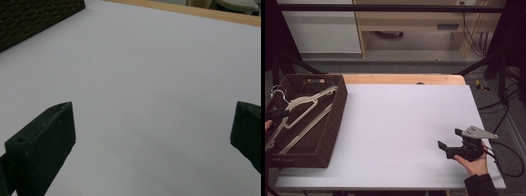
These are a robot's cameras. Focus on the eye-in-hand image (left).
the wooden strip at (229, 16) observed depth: 416 mm
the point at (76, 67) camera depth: 320 mm
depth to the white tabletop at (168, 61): 297 mm
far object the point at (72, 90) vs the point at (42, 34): the point at (42, 34)
